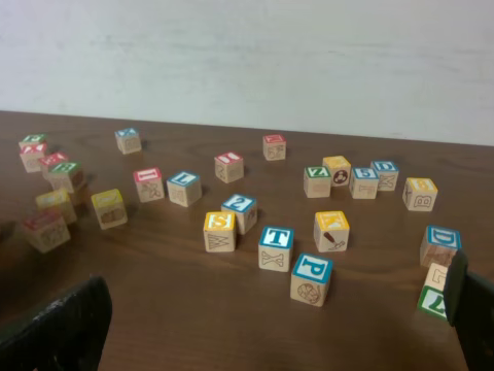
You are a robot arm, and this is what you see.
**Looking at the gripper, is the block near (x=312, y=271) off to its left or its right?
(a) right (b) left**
a

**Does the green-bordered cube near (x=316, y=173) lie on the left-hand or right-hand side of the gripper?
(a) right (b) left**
a

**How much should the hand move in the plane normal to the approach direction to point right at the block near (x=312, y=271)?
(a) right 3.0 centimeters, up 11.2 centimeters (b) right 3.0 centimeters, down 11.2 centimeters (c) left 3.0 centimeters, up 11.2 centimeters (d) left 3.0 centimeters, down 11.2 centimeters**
b

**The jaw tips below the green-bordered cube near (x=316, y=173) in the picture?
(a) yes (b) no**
a

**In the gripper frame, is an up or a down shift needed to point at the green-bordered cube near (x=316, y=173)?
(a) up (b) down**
b

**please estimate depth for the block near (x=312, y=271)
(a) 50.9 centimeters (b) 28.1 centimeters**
b

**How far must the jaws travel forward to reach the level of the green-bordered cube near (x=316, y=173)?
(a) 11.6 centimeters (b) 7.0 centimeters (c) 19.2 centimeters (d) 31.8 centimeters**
d

